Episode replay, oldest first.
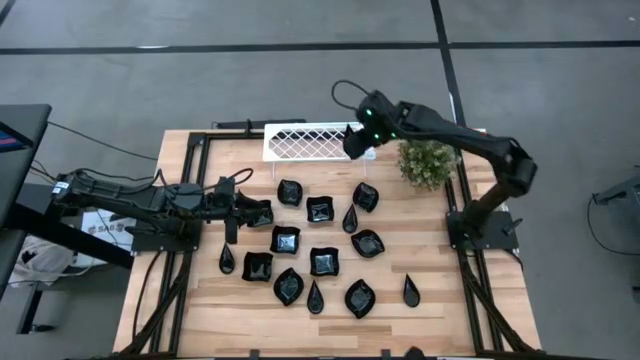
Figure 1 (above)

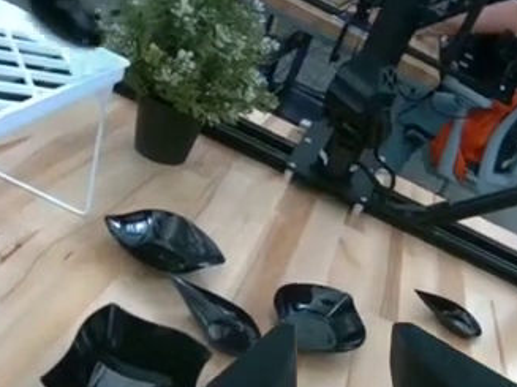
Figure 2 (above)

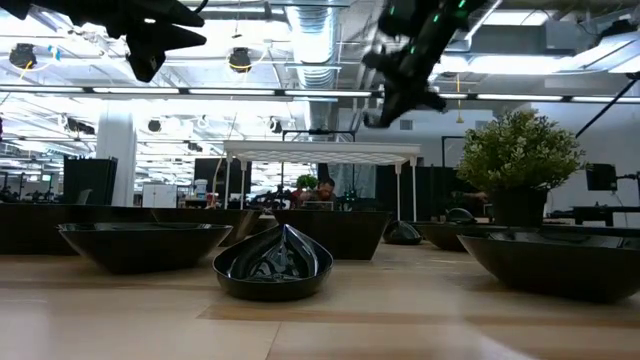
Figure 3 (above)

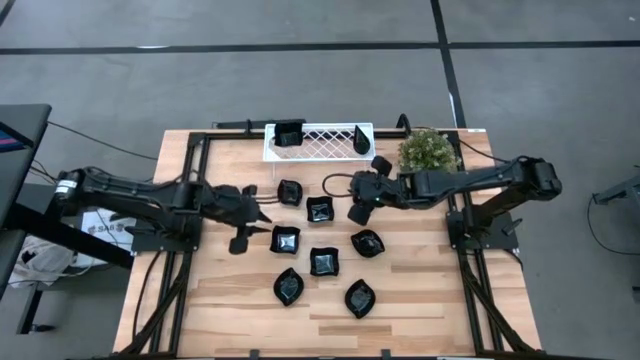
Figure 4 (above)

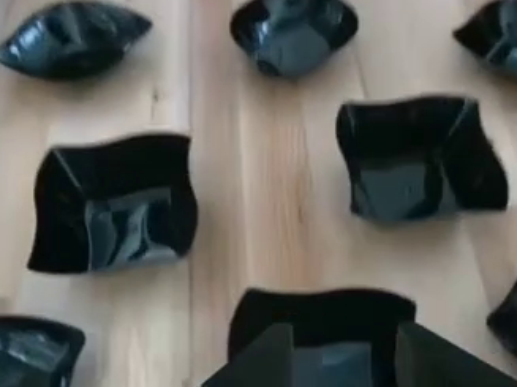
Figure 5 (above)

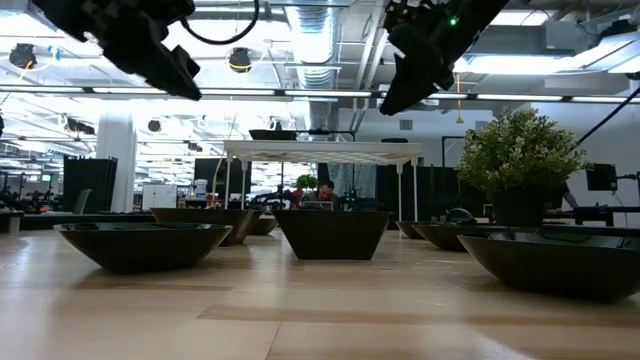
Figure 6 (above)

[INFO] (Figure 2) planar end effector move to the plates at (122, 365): Left: 13.8 cm / down: 13.9 cm
